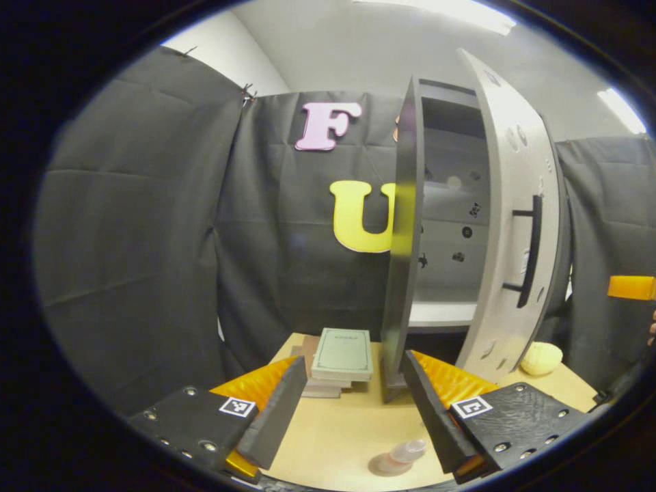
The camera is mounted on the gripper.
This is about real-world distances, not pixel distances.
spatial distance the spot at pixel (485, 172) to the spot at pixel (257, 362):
140 centimeters
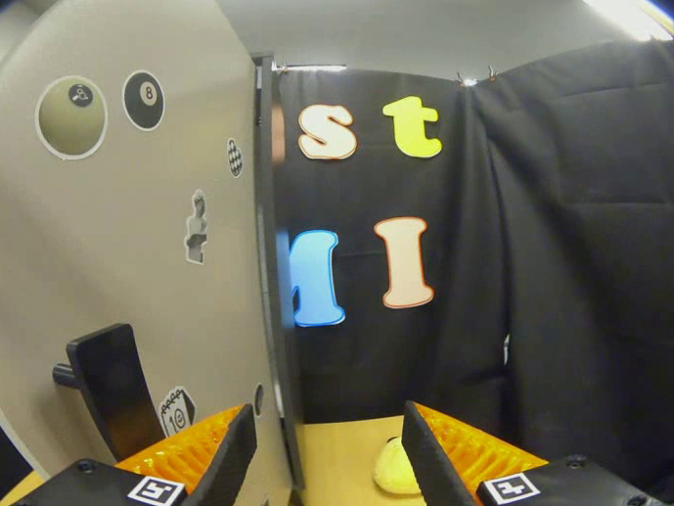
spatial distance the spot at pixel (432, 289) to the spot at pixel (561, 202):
51 centimeters
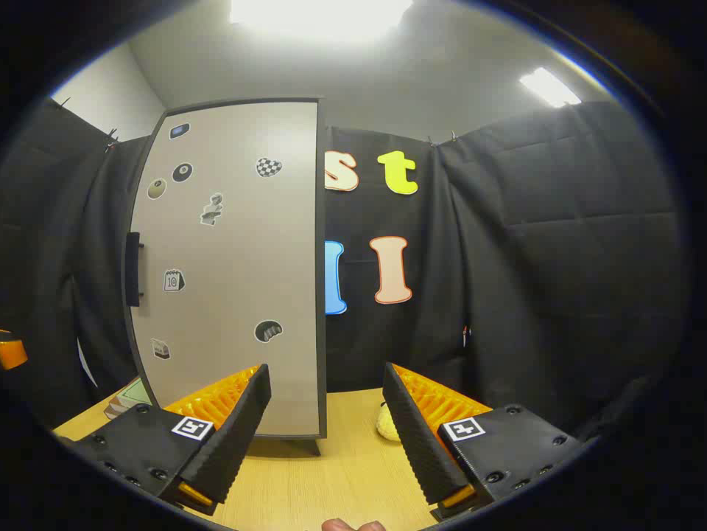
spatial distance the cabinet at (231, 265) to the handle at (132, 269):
18 centimeters
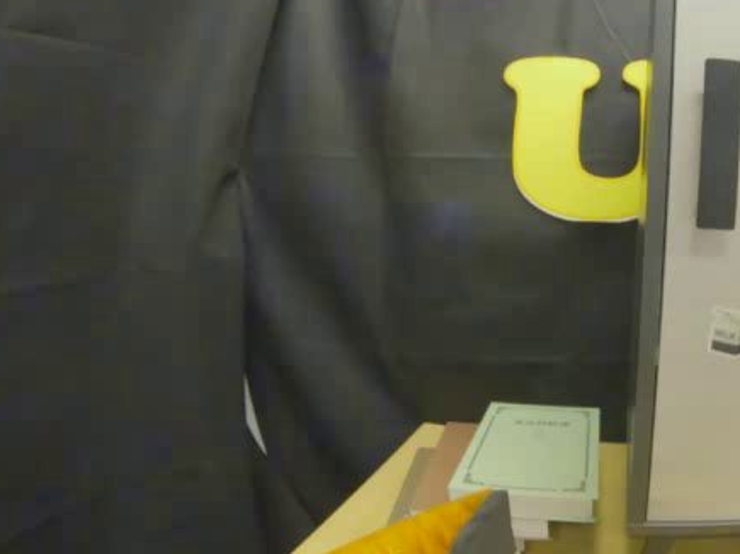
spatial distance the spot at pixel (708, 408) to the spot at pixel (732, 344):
7 centimeters
